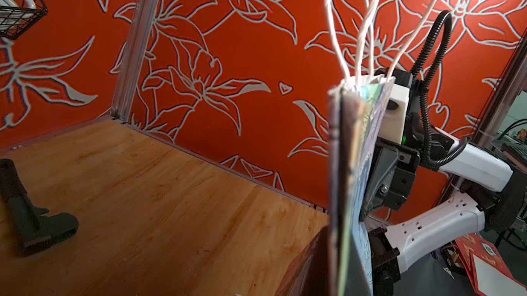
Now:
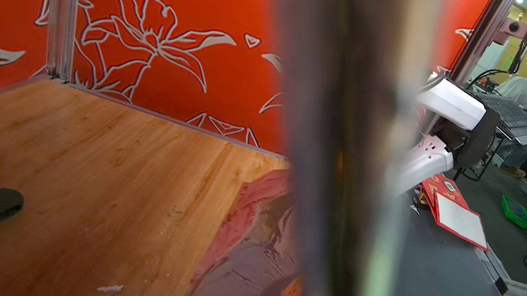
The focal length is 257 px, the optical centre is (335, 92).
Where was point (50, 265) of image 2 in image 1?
[90, 290]
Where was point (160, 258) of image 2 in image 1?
out of view
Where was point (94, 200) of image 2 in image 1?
[134, 231]
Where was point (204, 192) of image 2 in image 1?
[231, 233]
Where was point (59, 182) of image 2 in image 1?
[108, 212]
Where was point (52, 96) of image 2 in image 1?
[111, 134]
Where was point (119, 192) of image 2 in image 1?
[156, 226]
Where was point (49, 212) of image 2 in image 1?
[96, 238]
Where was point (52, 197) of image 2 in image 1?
[100, 224]
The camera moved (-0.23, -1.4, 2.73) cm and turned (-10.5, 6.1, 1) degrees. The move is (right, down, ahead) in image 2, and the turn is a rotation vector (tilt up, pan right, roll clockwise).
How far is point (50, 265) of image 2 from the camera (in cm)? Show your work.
Match in image 1: (90, 290)
Lens distortion: small, but non-square pixels can throw off triangulation
Estimated depth ~ 35.5 cm
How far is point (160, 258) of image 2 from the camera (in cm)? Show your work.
Match in image 1: out of view, so can't triangulate
Estimated depth ~ 42.2 cm
